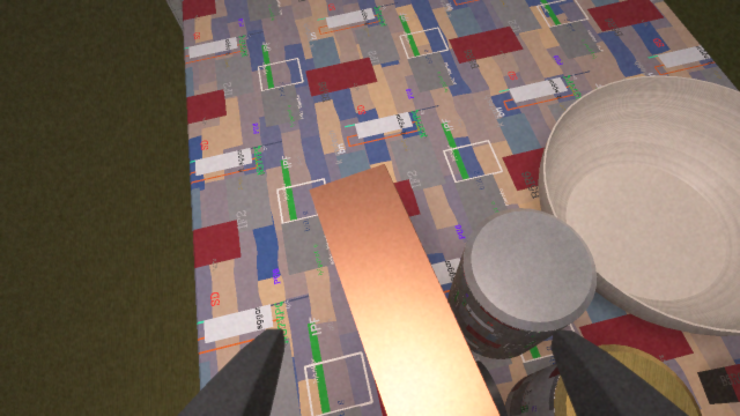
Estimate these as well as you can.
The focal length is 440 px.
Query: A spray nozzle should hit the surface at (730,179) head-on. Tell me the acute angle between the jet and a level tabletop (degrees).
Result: Roughly 42°.
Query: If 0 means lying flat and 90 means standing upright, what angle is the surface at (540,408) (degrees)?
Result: Roughly 90°.
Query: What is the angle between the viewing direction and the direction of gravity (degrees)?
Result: Roughly 27°.
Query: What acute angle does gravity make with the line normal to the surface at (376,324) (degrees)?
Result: Roughly 0°.
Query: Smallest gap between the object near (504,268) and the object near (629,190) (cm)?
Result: Roughly 1.0 centimetres.
